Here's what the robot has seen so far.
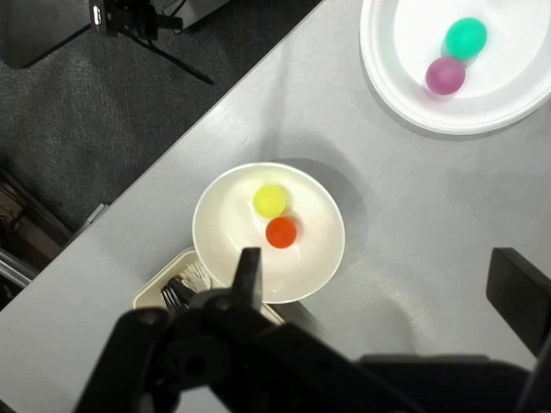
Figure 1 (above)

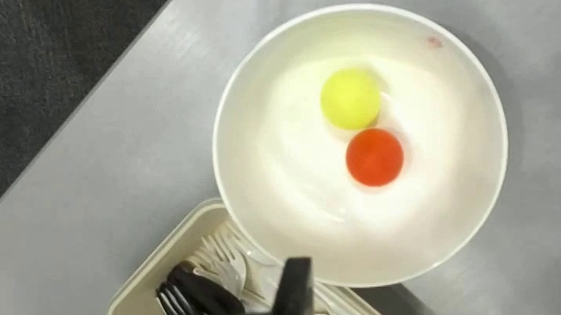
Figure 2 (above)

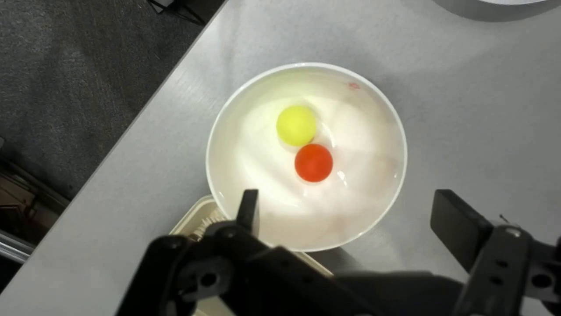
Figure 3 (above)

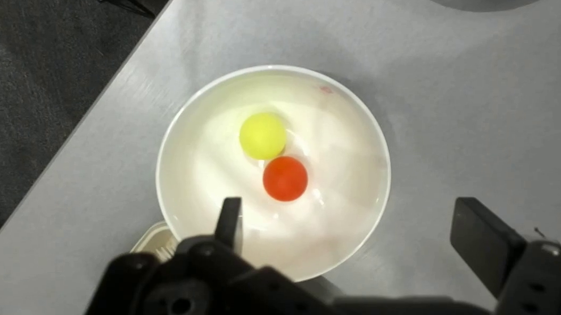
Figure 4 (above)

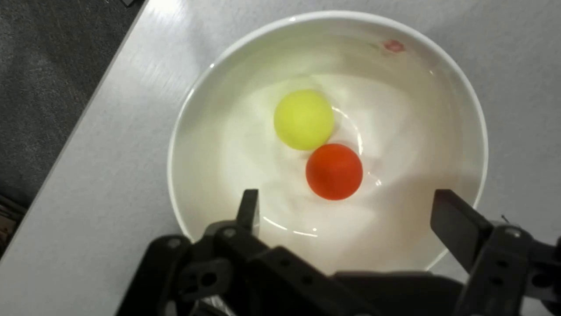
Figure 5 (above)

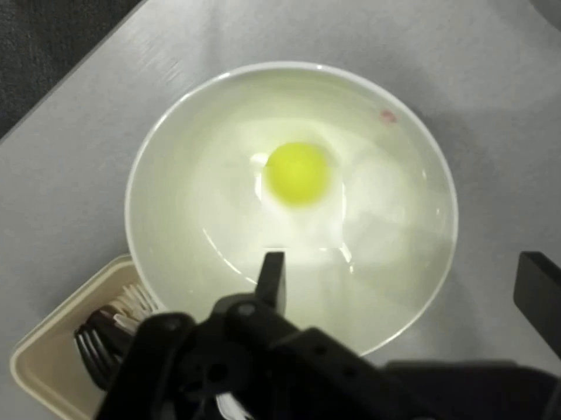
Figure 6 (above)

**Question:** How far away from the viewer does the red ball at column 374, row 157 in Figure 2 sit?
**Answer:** 375 mm

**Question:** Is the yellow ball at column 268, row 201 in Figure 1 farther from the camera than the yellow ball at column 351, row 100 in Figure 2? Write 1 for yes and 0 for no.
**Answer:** 1

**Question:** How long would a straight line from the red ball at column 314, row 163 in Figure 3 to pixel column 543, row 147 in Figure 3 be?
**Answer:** 252 mm

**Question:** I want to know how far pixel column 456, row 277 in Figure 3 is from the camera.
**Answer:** 404 mm

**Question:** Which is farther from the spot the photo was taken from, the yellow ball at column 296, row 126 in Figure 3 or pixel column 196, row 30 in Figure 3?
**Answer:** pixel column 196, row 30 in Figure 3

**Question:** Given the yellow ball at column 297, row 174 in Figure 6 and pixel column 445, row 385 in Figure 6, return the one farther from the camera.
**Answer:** the yellow ball at column 297, row 174 in Figure 6

